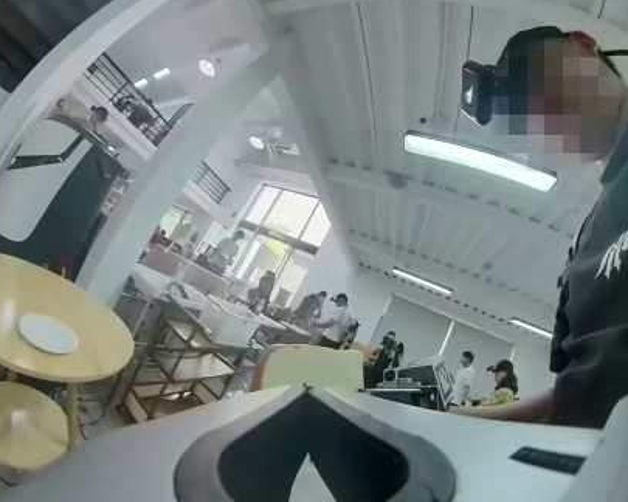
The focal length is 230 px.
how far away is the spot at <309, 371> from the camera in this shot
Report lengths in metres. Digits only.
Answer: 0.20
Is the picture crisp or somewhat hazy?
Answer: Somewhat hazy and soft
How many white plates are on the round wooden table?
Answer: Just one
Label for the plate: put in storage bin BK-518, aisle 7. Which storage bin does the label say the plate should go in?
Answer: The label says it should go in storage bin BK-518.
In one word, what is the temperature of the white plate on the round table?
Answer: Unknown
